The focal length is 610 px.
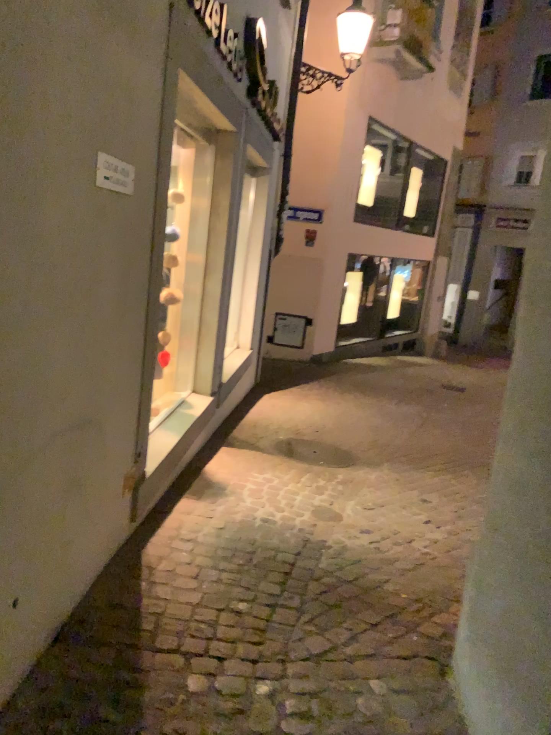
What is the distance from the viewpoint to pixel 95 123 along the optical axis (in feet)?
5.84

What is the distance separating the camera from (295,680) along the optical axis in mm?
2049

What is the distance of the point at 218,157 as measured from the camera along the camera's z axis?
4266mm

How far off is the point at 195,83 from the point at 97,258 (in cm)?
145

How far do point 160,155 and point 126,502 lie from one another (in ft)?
4.98

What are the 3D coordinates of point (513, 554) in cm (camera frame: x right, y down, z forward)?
(68, 55, 172)

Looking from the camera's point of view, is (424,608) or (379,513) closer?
(424,608)

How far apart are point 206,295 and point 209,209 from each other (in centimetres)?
62

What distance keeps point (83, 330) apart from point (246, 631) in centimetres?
127

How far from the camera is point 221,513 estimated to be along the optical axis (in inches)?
131

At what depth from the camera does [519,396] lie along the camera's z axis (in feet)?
6.01

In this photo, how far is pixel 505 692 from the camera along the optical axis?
1684mm

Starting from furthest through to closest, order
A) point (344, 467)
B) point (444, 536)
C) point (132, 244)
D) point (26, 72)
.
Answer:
1. point (344, 467)
2. point (444, 536)
3. point (132, 244)
4. point (26, 72)

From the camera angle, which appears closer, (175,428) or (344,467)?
(175,428)

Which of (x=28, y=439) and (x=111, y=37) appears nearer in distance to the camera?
(x=28, y=439)

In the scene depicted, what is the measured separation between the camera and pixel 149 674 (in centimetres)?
197

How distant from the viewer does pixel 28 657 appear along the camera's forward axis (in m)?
1.84

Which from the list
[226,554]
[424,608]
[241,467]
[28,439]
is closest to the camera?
[28,439]

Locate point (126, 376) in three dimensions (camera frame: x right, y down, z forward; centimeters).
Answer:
(-61, 7, 249)

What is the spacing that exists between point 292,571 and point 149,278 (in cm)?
148

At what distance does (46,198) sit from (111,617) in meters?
1.52

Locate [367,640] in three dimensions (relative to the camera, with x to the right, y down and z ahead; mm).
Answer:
(351, 1059, 2295)

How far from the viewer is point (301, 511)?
3.55 meters
